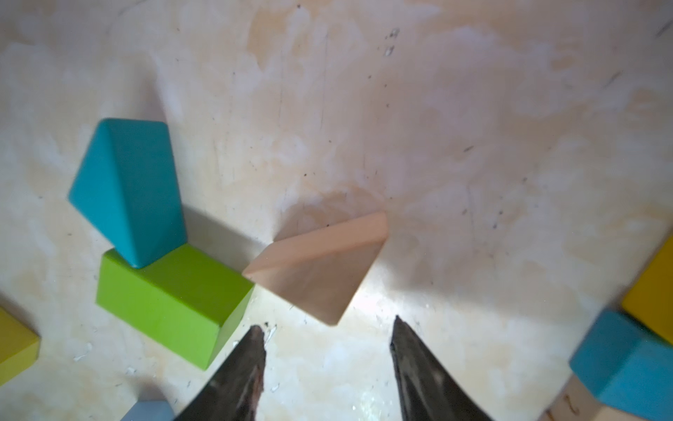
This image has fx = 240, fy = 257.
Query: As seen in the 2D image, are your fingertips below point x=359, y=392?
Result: No.
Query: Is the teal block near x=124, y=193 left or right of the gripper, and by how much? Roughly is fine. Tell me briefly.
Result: Around 85 mm left.
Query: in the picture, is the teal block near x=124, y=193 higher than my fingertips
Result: Yes.
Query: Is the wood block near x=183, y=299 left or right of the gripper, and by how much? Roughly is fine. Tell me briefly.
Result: Around 64 mm left.
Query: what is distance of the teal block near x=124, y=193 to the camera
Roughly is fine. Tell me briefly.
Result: About 98 mm.
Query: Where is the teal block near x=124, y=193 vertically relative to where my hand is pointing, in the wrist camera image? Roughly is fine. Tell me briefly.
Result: Around 47 mm up, I think.
